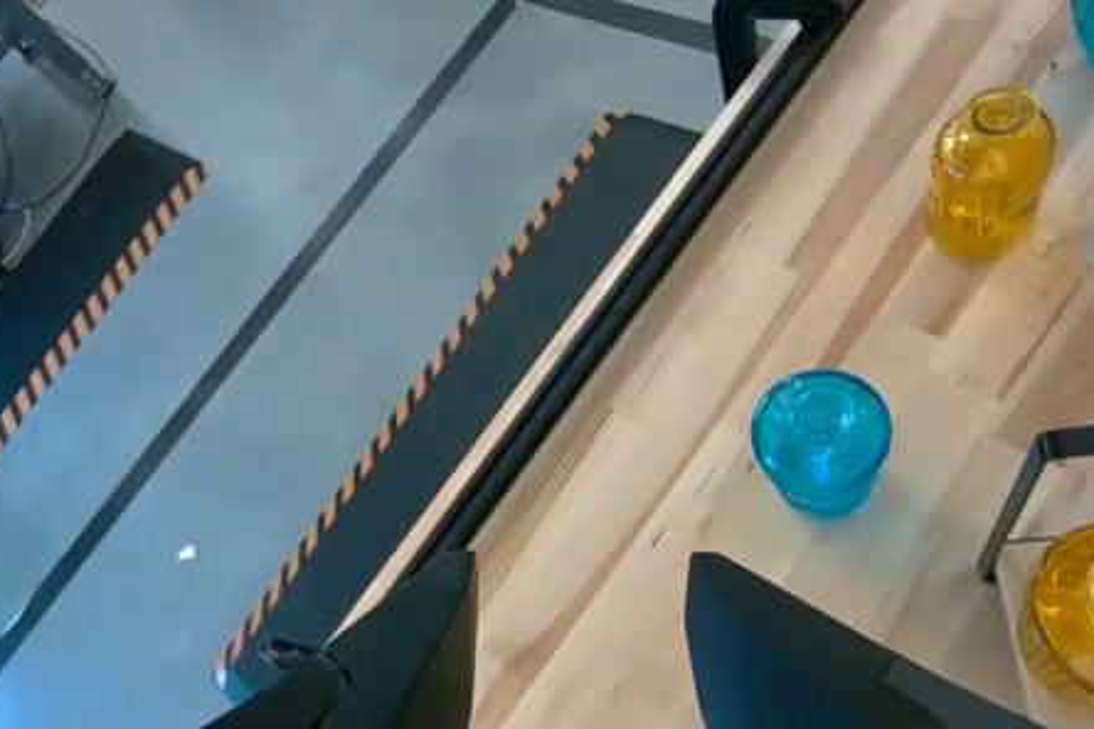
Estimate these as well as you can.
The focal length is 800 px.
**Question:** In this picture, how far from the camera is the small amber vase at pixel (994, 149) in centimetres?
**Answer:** 42.9 cm

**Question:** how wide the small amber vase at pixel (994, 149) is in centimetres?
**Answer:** 6.1 cm

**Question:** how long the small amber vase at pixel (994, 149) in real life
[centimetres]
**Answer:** 10.2 cm

